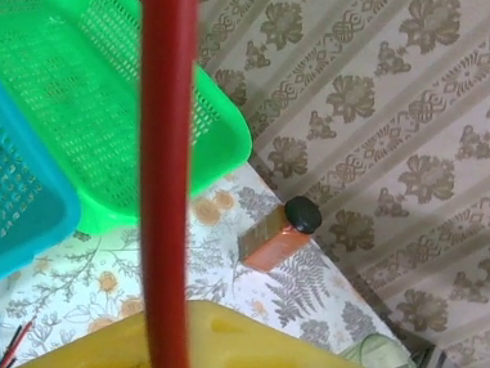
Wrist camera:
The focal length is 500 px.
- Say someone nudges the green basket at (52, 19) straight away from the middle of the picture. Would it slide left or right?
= left
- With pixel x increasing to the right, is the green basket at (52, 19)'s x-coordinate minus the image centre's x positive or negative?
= negative
